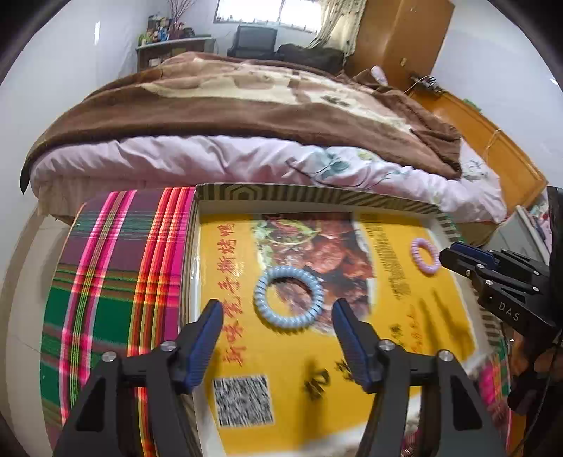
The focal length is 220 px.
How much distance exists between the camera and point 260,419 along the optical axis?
113 millimetres

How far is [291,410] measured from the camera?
0.119m

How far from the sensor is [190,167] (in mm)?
362

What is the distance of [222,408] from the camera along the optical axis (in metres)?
0.113

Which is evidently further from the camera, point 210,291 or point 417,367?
point 210,291

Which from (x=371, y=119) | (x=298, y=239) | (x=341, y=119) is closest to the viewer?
(x=298, y=239)

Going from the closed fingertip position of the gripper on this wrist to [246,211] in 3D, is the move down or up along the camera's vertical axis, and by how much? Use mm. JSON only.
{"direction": "up", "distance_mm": 70}

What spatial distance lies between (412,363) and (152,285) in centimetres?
18.4

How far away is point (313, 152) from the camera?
415 mm

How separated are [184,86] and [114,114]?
25.0cm

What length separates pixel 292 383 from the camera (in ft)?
0.431

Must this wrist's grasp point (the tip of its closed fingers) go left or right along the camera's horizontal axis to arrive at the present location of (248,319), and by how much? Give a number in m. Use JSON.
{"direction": "left", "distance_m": 0.023}

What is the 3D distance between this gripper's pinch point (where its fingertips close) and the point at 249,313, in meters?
0.038

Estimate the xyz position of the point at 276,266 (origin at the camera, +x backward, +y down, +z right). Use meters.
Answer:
(-0.175, 0.017, -0.002)

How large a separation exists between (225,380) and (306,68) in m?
1.854

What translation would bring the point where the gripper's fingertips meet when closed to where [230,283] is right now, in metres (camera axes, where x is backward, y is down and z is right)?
(-0.039, -0.005, -0.039)

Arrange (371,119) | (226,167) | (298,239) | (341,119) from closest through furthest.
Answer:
(298,239) → (226,167) → (341,119) → (371,119)

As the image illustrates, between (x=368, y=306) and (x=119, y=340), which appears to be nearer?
(x=119, y=340)

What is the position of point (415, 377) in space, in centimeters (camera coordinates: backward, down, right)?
(-6.2, 5.2, 5.4)

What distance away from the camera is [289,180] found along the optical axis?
0.406 m

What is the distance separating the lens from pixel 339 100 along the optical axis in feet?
2.575

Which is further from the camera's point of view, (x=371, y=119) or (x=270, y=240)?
(x=371, y=119)

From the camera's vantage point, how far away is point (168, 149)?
344mm

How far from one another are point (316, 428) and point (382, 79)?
6.850ft

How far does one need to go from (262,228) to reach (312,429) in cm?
18.1

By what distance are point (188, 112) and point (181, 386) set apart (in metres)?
0.552

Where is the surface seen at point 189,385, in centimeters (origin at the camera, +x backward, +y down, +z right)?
(-6.4, 5.2, -3.4)
